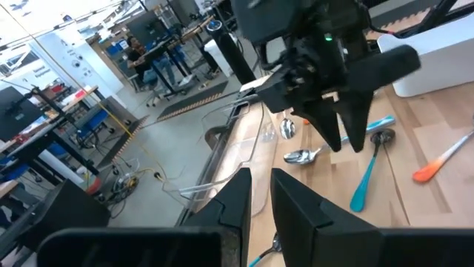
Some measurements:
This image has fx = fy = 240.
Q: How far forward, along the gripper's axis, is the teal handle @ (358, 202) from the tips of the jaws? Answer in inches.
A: 7.3in
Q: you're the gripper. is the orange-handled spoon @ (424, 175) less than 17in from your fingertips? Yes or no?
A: yes
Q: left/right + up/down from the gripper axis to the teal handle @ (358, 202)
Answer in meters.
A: right: 0.156m and down: 0.147m
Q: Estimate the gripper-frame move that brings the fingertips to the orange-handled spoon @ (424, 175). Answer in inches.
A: right: 9.3in, down: 4.0in and forward: 7.2in
